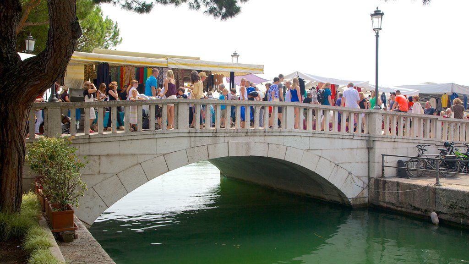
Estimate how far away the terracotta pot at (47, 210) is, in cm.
587.1
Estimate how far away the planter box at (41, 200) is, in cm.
643.0
